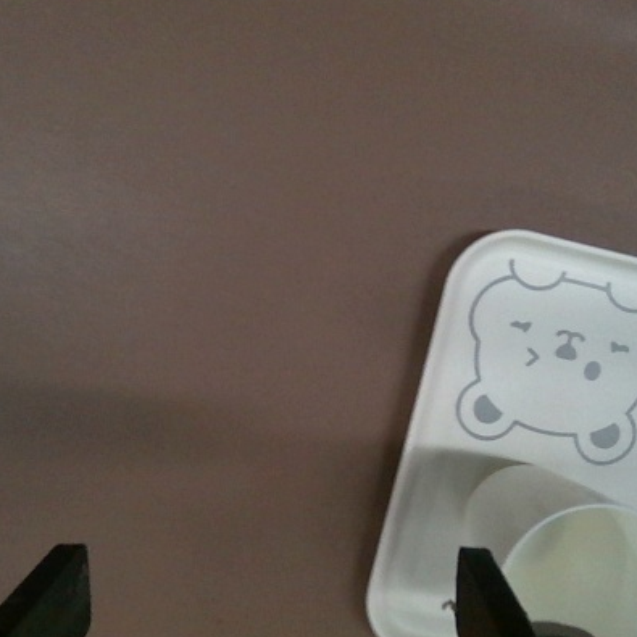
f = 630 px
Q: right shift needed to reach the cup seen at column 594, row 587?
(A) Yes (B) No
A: (A) Yes
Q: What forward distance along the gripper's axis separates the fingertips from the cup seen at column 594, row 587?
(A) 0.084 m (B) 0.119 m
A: (B) 0.119 m
